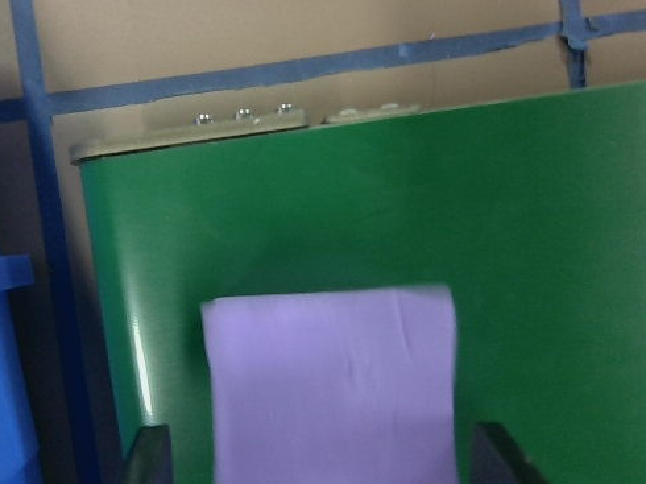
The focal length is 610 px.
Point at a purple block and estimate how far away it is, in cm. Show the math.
Pixel: (332, 384)
Endpoints: (214, 425), (453, 416)
Span in pixels = √((453 − 214)² + (425 − 416)²) = 239 px
Real span ≈ 7.1 cm
Depth = focal length × real span / span in pixels = 610 × 7.1 / 239 = 18.1 cm
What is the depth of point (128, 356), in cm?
19.9
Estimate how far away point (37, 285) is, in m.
0.265
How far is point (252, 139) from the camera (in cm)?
19.8
